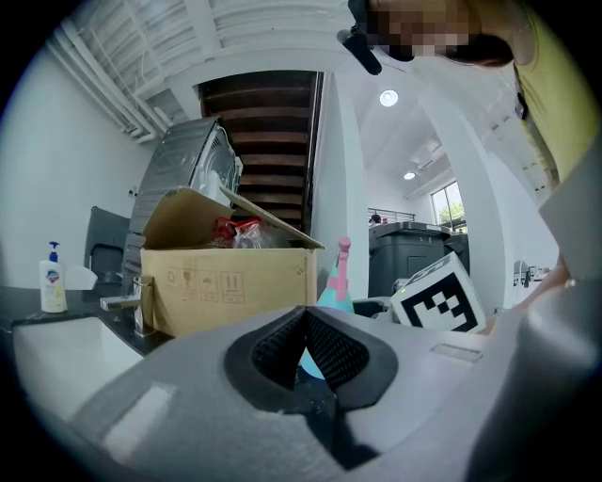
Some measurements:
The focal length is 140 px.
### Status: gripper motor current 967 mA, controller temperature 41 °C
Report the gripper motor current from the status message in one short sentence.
The gripper motor current is 967 mA.

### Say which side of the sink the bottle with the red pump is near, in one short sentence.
The bottle near the sink's left side has a blue pump, not a red one.

### hey which is further back, the point at (407, 171) or the cardboard box seen at (229, 286)
Return JSON.
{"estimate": "point at (407, 171)"}

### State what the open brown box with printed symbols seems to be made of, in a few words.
Corrugated cardboard

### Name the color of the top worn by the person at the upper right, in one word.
Yellow

